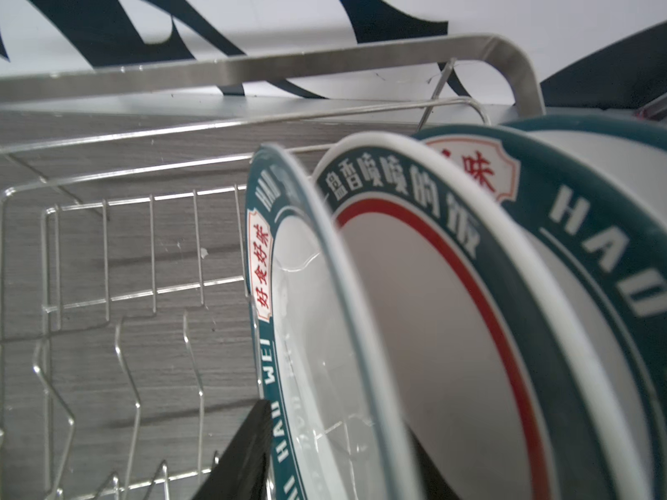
Checking: how far is the point at (x=92, y=363) from my camera right now, in cm? No need to be exact. About 20 centimetres
Distance of the point at (x=324, y=30) from the lens, in cm? No need to be exact. About 21 centimetres
Looking at this photo, would you say the point at (x=317, y=84) is nearer to the camera than the point at (x=525, y=145)? No
How long would a straight line from the point at (x=92, y=363) to the point at (x=342, y=54) be, in cm? No need to be exact. About 25 centimetres
From the camera, how far is the point at (x=30, y=277), in cm? No need to be exact. About 20 centimetres
Which has more distance from the camera: the point at (x=71, y=405) or the point at (x=342, y=54)? The point at (x=71, y=405)
